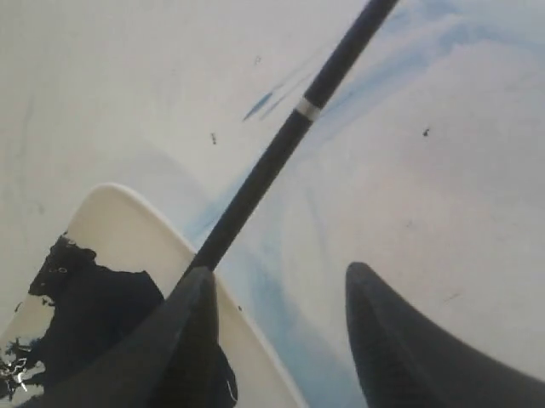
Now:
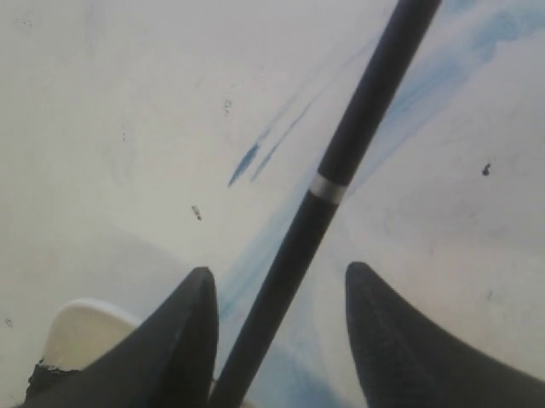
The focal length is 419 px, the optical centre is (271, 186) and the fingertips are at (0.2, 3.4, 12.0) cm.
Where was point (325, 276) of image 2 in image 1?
[296, 197]
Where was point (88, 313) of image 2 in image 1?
[114, 193]
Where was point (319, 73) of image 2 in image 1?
[328, 46]
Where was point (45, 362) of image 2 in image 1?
[68, 235]
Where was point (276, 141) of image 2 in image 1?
[285, 92]
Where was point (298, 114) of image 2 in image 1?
[306, 74]
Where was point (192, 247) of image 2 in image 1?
[203, 165]
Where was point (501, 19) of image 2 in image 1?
[460, 28]
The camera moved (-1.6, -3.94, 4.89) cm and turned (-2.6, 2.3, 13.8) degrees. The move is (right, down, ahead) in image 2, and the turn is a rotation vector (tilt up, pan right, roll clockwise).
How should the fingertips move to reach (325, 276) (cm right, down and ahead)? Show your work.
In image 1: (296, 197)
Lens distortion: small
Corrected for the turn = (296, 197) rotated by (2.6, -2.3, -13.8) degrees = (279, 174)
Shift in y = 174 - 276 = -102 px
Pixels from centre = 174 - 186 = -12 px
Depth = (focal length × move down - pixels from centre × move ahead) / shift = (419 × (-3.94) - (-12) × 4.89) / (-102) = (-1650.86 - (-58.68)) / (-102) = -1592.18 / (-102) = 15.6 cm
Right of the camera = (x - centre x) × depth / focal length = (325 - 271) × 15.6 / 419 = 2.0 cm
Down from the camera = (y - centre y) × depth / focal length = (276 - 186) × 15.6 / 419 = 3.4 cm
From the fingertips = (right, down, depth) - fingertips = (2.0, 3.4, 15.6) - (0.2, 3.4, 12.0) = (1.8, 0.0, 3.6) cm
Between the fingers? no
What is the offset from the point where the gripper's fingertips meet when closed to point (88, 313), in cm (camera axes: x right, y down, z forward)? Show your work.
In image 1: (114, 193)
Lens distortion: small
Corrected for the turn = (114, 193) rotated by (2.6, -2.3, -13.8) degrees = (99, 214)
Shift in y = 214 - 313 = -99 px
Pixels from centre = 214 - 186 = 28 px
Depth = (focal length × move down - pixels from centre × move ahead) / shift = (419 × (-3.94) - 28 × 4.89) / (-99) = (-1650.86 - 136.92) / (-99) = -1787.78 / (-99) = 18.1 cm
Right of the camera = (x - centre x) × depth / focal length = (88 - 271) × 18.1 / 419 = -7.9 cm
Down from the camera = (y - centre y) × depth / focal length = (313 - 186) × 18.1 / 419 = 5.5 cm
From the fingertips = (right, down, depth) - fingertips = (-7.9, 5.5, 18.1) - (0.2, 3.4, 12.0) = (-8.1, 2.1, 6.1) cm
Between the fingers? no
